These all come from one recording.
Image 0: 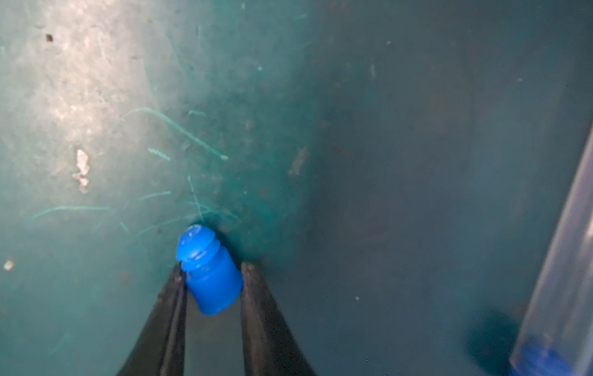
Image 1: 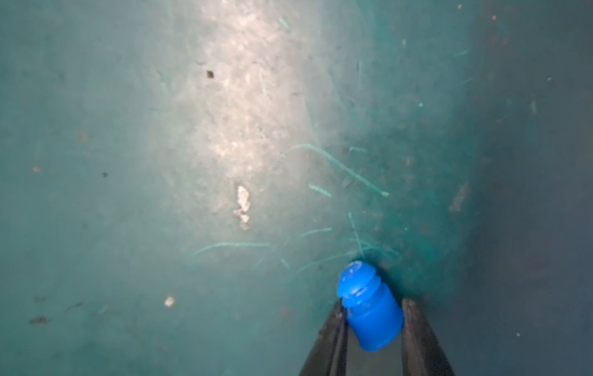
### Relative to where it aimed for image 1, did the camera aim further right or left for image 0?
Right.

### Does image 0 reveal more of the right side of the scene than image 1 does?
Yes.

